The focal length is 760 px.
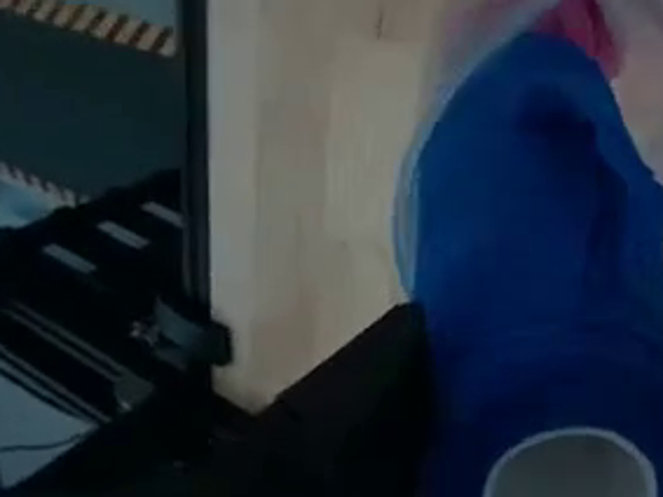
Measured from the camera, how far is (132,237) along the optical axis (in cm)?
60.0

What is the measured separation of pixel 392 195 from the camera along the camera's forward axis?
33.9 centimetres

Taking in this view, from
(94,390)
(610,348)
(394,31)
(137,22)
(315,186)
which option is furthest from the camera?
(137,22)

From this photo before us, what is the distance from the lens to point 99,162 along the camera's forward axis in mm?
1824

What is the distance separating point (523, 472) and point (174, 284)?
0.413 metres

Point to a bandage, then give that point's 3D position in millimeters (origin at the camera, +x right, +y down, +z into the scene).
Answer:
(448, 399), at (13, 17, 84)

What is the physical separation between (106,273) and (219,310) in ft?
0.466

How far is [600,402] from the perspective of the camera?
0.247 feet

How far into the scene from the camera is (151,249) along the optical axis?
1.938 ft

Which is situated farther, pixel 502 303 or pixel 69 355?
pixel 69 355

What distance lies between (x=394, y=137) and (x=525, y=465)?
257mm

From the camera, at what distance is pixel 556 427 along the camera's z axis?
76mm

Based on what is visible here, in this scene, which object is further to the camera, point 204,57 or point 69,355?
point 69,355

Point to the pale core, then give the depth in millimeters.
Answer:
(572, 495), 80 millimeters

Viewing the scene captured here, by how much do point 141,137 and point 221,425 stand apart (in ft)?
4.246

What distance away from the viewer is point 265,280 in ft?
1.374

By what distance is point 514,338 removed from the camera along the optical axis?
0.081 m

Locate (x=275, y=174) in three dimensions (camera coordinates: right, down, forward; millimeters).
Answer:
(-25, -36, 381)

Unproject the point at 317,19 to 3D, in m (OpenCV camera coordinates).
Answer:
(-0.005, -0.097, 0.327)
